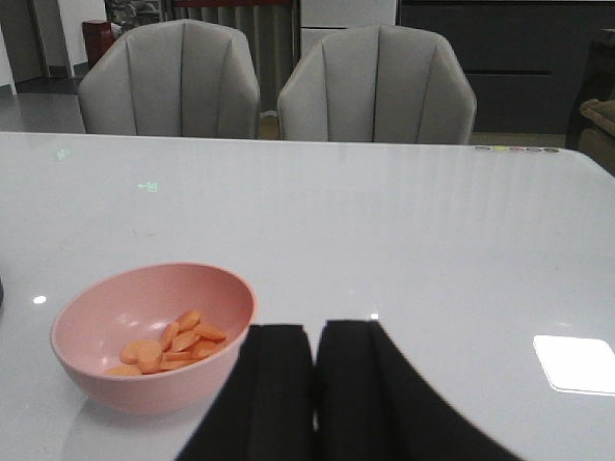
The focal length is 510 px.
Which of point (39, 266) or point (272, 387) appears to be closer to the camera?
point (272, 387)

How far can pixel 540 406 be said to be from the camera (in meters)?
0.344

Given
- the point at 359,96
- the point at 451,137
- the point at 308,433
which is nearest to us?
the point at 308,433

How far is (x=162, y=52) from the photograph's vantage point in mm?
1203

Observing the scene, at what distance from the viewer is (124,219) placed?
622mm

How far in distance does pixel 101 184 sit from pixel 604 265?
2.102 ft

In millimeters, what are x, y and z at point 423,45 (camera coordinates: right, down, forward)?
(257, -412, 1128)

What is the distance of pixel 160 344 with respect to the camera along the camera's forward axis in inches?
15.15

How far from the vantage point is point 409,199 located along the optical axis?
661 millimetres

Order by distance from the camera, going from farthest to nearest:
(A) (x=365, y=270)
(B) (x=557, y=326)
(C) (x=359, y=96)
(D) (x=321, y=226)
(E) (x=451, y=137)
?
(C) (x=359, y=96) > (E) (x=451, y=137) > (D) (x=321, y=226) > (A) (x=365, y=270) > (B) (x=557, y=326)

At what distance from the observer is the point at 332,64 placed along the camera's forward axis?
1.154 metres

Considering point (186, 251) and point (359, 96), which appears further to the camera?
point (359, 96)

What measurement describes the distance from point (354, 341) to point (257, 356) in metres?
0.022

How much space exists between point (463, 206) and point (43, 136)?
78.3 centimetres

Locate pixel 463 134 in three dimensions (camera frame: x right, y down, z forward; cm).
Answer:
(33.2, -20.4, 108.0)

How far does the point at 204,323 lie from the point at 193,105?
3.046ft

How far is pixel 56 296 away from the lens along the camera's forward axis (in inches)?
18.63

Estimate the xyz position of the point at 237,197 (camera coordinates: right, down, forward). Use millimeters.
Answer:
(-94, -44, 680)

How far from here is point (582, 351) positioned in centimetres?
39.4

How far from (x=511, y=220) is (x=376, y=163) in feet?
0.811

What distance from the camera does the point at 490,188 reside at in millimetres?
689

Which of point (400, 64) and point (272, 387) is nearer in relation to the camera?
point (272, 387)

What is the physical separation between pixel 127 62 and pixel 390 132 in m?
0.631
